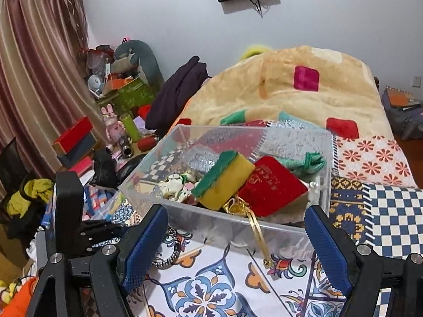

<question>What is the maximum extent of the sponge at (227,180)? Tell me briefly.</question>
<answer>Somewhere around 6.6 centimeters.</answer>
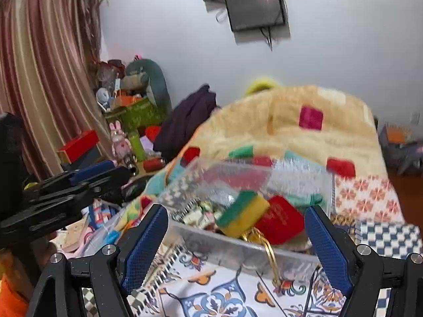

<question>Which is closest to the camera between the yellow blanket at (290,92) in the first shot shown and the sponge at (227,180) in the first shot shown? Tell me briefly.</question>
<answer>Going with the sponge.</answer>
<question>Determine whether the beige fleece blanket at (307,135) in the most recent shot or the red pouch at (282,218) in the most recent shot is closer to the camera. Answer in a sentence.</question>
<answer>The nearer one is the red pouch.</answer>
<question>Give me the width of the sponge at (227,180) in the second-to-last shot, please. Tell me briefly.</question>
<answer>Around 3.8 centimeters, I'd say.</answer>
